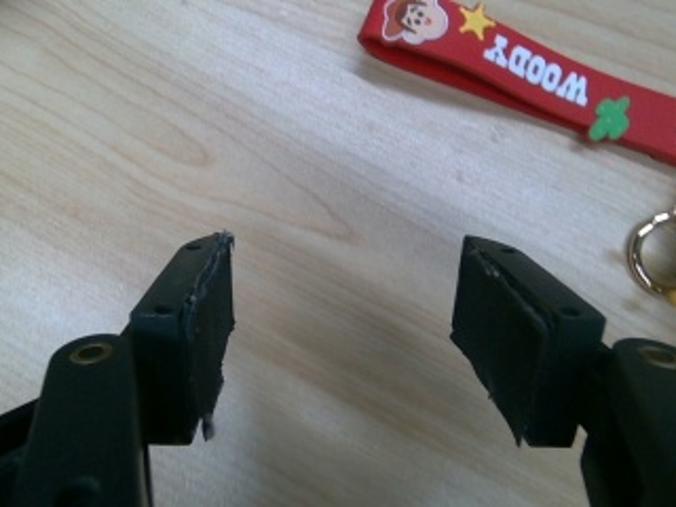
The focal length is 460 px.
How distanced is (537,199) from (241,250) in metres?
0.086

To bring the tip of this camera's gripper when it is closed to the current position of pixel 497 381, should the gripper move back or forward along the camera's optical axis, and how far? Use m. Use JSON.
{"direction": "back", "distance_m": 0.027}

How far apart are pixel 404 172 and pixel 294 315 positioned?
0.172 ft

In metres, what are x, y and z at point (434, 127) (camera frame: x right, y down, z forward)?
(0.028, -0.037, 0.138)

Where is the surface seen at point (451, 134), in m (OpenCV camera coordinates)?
(0.033, -0.035, 0.138)

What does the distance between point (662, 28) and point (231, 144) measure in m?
0.134

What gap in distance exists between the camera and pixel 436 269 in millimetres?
132

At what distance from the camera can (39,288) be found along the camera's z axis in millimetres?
128

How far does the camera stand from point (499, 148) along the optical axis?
138 mm

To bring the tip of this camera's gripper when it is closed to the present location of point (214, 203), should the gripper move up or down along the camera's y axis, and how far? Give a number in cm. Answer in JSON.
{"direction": "up", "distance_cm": 2.1}

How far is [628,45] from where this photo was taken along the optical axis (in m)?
0.143

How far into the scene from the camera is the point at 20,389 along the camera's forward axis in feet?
0.408

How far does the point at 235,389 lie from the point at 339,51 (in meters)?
0.105

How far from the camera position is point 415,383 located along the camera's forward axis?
128mm

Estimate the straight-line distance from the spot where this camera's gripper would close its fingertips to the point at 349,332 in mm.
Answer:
23

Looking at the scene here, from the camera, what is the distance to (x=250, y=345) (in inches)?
5.03

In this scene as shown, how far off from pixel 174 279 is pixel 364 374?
0.221ft

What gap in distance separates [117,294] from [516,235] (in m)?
0.116

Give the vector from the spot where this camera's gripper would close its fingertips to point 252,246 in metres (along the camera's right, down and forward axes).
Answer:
(-0.026, -0.009, 0.019)

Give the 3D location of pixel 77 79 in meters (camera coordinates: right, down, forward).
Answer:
(-0.081, -0.054, 0.137)

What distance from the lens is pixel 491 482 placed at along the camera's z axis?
0.125 m

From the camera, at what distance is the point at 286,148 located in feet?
0.446
